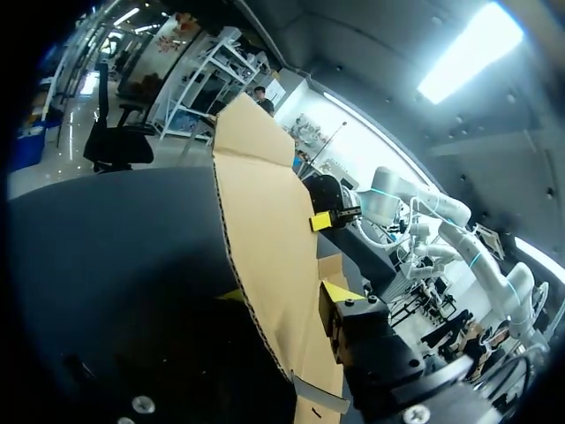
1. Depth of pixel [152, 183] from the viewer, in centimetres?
33.0 centimetres
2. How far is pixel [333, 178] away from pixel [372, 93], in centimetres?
474.2 centimetres
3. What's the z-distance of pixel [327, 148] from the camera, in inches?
177.7 inches
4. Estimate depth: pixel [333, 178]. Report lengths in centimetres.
37.1 centimetres
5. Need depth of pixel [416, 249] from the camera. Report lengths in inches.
47.7 inches
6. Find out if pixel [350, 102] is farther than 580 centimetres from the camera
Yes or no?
no
